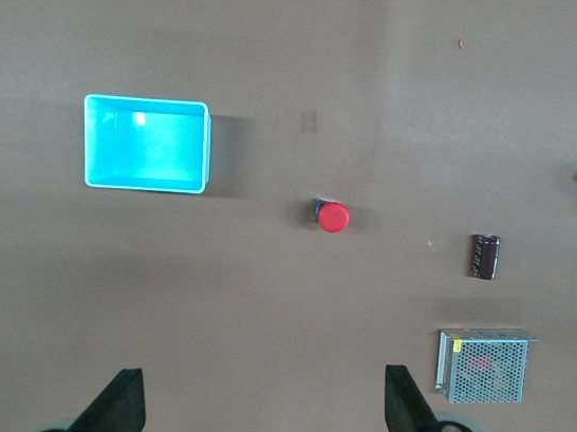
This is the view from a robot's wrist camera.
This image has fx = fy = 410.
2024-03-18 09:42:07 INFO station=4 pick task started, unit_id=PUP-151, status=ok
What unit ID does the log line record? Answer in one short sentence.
The log line records the unit ID PUP-151.
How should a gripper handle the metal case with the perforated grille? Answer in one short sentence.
Grip it firmly by its solid outer edges and avoid poking anything through the holes.
How wide must the gripper open to fit around the button near column 332, row 216, in meters? Number only.
0.045
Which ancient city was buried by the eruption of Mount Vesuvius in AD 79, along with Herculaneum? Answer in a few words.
Pompeii
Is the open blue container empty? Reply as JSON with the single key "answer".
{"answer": "yes"}
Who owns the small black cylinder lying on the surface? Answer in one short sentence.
The photo can't tell us who owns it.
